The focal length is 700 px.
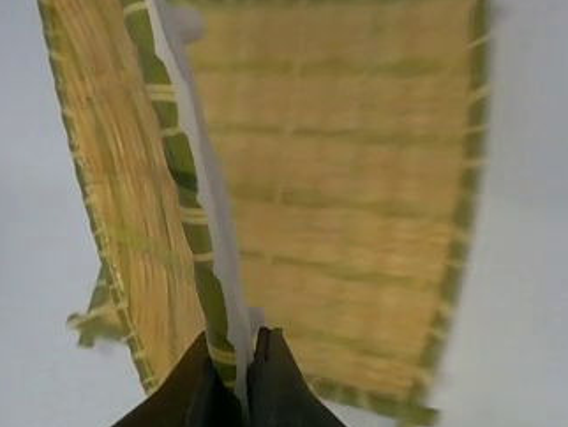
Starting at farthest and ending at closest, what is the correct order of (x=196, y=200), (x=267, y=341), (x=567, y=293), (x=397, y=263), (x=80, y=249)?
(x=80, y=249) > (x=397, y=263) > (x=567, y=293) > (x=267, y=341) > (x=196, y=200)

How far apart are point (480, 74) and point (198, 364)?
0.239 m

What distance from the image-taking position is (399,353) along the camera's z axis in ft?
1.049

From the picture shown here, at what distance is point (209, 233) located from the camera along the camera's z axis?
113mm

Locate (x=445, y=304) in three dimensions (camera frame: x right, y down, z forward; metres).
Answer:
(0.073, 0.041, 0.316)

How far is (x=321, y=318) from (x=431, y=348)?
2.30 inches

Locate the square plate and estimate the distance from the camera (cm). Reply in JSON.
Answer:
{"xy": [351, 196], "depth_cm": 34.7}

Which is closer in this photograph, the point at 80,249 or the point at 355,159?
the point at 355,159

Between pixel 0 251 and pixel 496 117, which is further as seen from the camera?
pixel 0 251

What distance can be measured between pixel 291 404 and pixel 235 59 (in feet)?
1.005

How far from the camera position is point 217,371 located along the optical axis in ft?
0.386

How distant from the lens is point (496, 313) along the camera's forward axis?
1.020 feet

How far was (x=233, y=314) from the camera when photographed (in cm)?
11.9

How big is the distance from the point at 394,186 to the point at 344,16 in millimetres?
91

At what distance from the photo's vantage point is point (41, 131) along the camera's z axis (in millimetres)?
460

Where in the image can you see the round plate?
(117, 163)

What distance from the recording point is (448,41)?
325 mm

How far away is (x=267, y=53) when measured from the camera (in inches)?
14.81

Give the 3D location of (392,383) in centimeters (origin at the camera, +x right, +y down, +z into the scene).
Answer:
(5.0, 7.8, 31.6)
